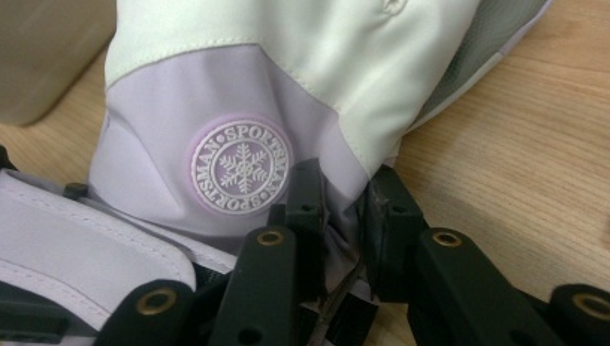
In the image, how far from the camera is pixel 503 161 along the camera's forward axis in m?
0.118

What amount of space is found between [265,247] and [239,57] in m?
0.045

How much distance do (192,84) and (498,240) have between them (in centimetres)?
10.8

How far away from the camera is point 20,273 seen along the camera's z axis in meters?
0.088

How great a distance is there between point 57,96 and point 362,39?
219mm

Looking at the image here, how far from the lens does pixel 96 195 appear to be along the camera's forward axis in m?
0.090

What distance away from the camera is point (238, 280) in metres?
0.057

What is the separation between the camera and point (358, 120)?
8.7 cm

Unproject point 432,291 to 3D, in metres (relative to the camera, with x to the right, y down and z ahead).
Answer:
(0.025, 0.023, 0.062)

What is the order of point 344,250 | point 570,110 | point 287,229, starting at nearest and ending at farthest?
point 287,229 → point 344,250 → point 570,110

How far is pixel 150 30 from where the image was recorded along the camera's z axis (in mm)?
78

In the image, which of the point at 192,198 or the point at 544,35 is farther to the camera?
the point at 544,35

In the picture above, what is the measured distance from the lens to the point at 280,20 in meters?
0.080

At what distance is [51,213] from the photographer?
3.75 inches

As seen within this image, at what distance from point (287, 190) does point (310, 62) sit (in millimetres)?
35

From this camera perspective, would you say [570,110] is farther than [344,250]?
Yes

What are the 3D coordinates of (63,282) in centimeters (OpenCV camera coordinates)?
(-6.6, 3.0, 8.9)
